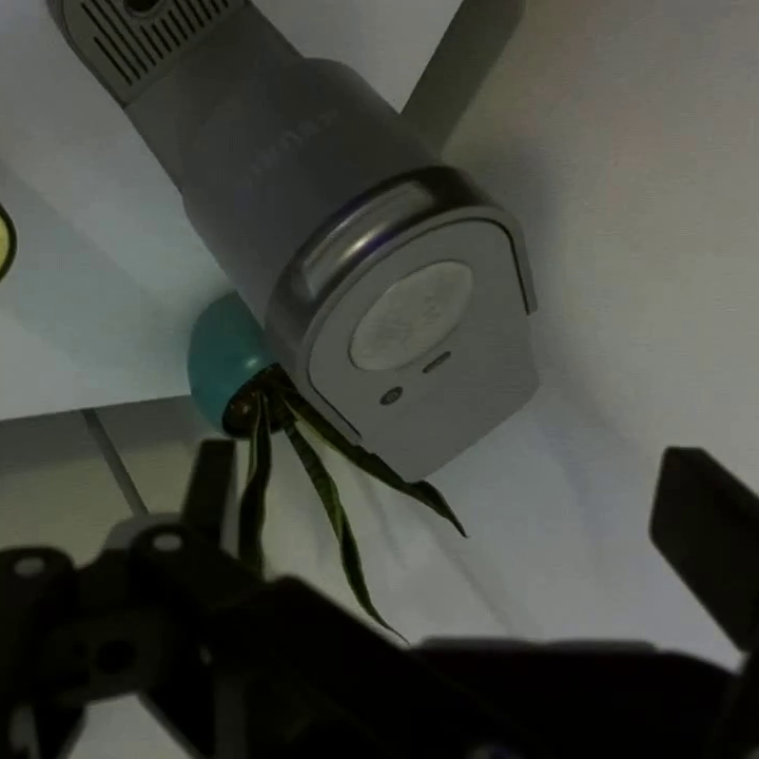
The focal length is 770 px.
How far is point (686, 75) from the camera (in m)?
0.697
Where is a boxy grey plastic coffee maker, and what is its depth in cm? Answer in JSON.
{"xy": [367, 249], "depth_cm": 31.0}
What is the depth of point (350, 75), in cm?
37.0
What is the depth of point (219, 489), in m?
0.133
